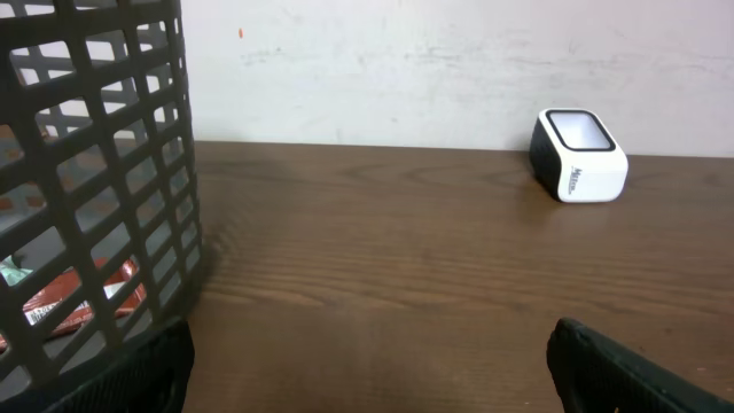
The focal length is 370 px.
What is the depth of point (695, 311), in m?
0.325
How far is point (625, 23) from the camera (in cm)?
50.8
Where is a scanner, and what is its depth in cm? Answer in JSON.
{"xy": [579, 161], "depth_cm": 44.6}
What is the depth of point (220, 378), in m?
0.262
